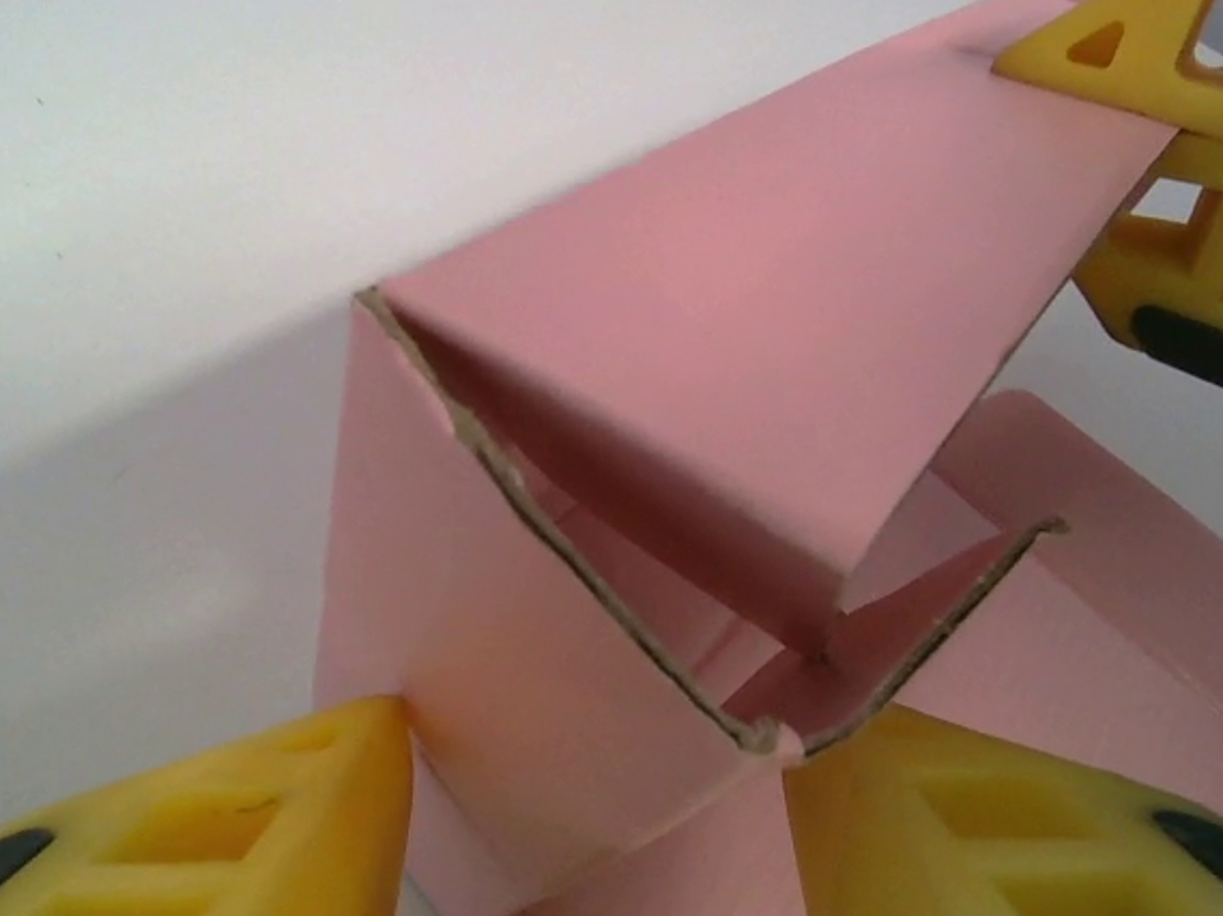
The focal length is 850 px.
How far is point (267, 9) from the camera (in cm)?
25.2
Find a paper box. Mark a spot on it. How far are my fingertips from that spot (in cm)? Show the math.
Where the fingertips would meet: at (585, 736), depth: about 9.3 cm
Paper box: at (648, 418), depth: about 6.3 cm
Forward = object depth - fingertip depth = 6.3 - 9.3 = -3.0 cm
Right of the fingertips: about 0.4 cm
Down from the fingertips: about -3.5 cm
Distance = sqrt(forward^2 + right^2 + down^2) = sqrt((-3.0)^2 + 0.4^2 + (-3.5)^2) = 4.6 cm
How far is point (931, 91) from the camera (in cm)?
10.5
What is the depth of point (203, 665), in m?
0.136
